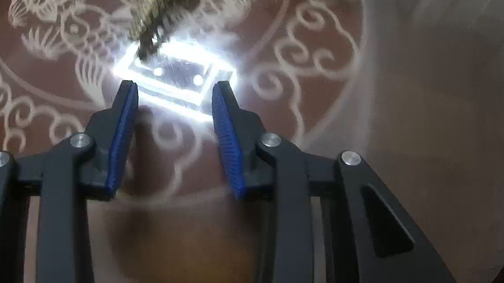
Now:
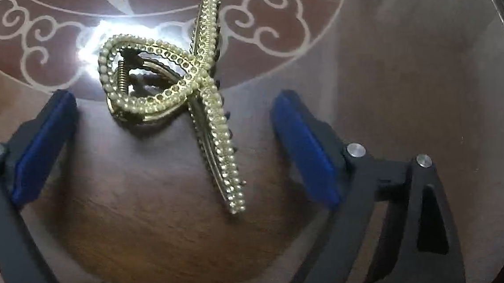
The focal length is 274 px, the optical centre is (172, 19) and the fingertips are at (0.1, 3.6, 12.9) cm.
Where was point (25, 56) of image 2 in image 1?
[6, 139]
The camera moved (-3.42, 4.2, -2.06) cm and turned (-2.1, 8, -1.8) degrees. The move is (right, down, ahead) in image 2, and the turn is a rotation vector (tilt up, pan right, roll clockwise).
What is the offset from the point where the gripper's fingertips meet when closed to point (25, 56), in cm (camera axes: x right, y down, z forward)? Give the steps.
Same point in image 1: (6, 139)
Lens distortion: too large to triangulate
Depth: about 13.6 cm
Right of the camera: about -8.2 cm
Down from the camera: about 2.0 cm
From the fingertips = (right, down, depth) - fingertips = (-8.2, 2.0, 13.6) - (0.1, 3.6, 12.9) = (-8.3, -1.6, 0.7) cm
Between the fingers? no
